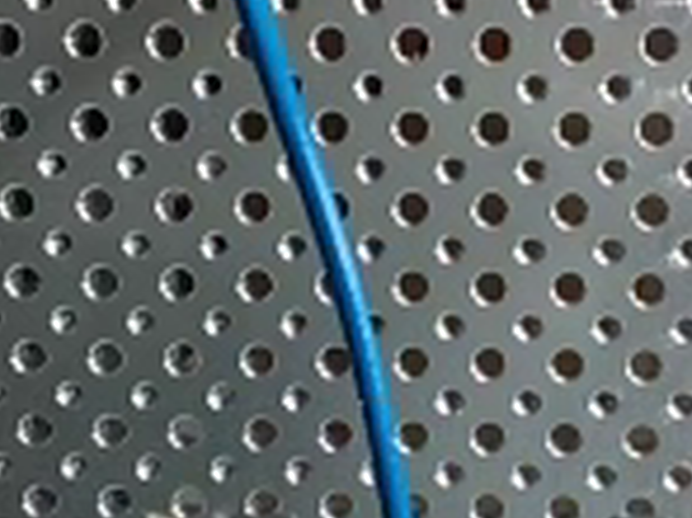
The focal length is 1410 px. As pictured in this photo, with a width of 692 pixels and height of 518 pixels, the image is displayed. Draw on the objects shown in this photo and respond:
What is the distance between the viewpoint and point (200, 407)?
0.363 metres

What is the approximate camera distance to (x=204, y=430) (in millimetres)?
365

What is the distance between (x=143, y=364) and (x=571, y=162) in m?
0.119

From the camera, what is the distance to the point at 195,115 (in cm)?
35.0

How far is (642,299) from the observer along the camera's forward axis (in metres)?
0.349

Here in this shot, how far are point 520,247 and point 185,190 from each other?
0.083 metres

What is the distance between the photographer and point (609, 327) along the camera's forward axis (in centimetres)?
35.2

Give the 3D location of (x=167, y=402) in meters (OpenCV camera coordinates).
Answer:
(-0.046, 0.037, 0.364)

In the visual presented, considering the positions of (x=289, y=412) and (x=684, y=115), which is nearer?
(x=684, y=115)

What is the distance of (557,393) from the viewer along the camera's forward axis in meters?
0.351

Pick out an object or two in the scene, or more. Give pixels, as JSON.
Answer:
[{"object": "blue cable", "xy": [341, 237]}]

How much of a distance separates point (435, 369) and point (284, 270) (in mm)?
45

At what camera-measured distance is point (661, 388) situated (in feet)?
1.141

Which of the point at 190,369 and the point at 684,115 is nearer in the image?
the point at 684,115

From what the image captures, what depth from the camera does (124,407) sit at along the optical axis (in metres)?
0.365

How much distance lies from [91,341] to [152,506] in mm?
46

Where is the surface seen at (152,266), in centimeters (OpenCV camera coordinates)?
(-4.8, 0.2, 35.8)
